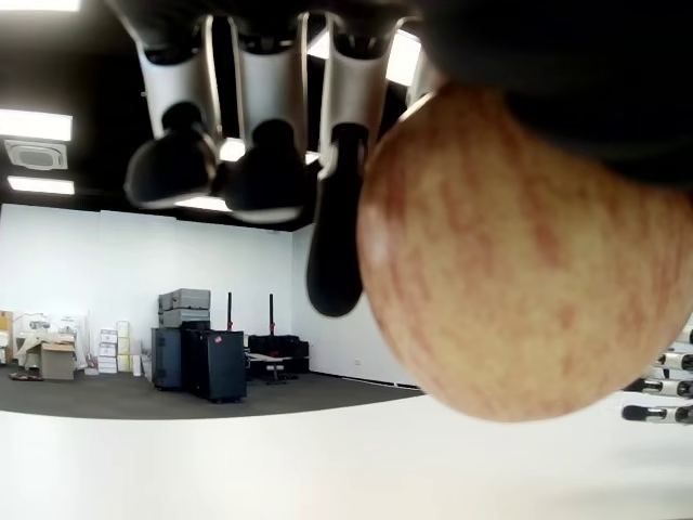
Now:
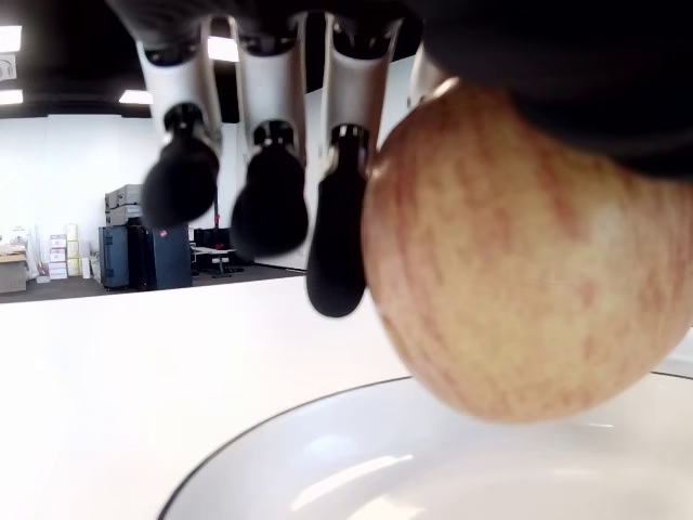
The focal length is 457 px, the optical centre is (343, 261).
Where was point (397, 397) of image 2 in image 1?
out of view
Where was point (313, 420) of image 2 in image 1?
out of view
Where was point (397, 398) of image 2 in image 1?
out of view
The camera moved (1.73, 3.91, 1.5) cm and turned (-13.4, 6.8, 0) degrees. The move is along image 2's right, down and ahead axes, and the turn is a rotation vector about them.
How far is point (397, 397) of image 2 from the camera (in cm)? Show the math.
Same point in image 1: out of view, so can't triangulate
Depth ≈ 15.8 cm
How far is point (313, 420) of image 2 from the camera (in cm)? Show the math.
Same point in image 1: out of view, so can't triangulate
Depth ≈ 13.9 cm
